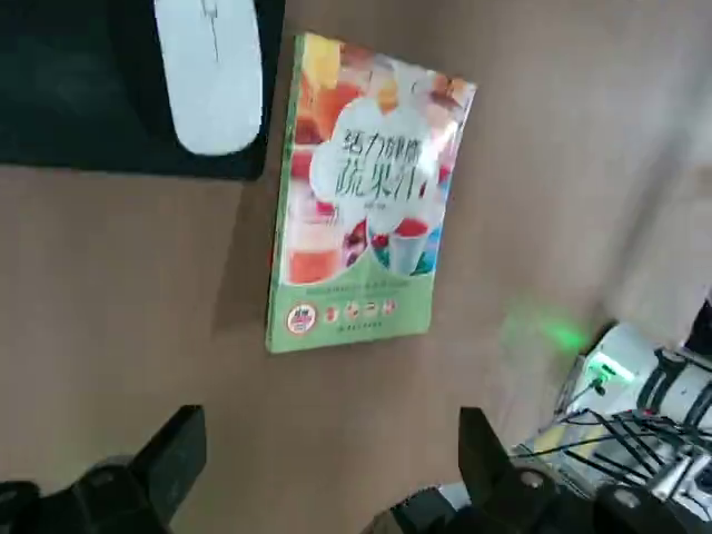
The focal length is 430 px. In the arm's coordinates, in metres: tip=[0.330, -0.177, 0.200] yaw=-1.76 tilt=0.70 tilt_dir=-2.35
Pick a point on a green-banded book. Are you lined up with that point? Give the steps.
Green-banded book: pixel (362, 200)
Where the gripper would land, going straight down: (183, 234)
Offset right in the picture ≈ 0.144 m
Offset up in the picture ≈ -0.001 m
Picture right, in the arm's axes = (cos(yaw), sin(yaw)) = (cos(-1.76), sin(-1.76)) = (-0.188, -0.982)
Picture up, in the arm's axes = (-sin(yaw), cos(yaw)) = (0.982, -0.188)
Move = offset right · picture right + offset up · picture up = 0.144 · (-0.188, -0.982) + (-0.001) · (0.982, -0.188) = (-0.028, -0.141) m
Target = tip + move = (0.330, -0.177) + (-0.028, -0.141) = (0.302, -0.318) m
Length of the move = √((-0.028)² + (-0.141)²) = 0.144 m
Lined up (within 0.02 m)? 0.144 ≥ 0.02, so no
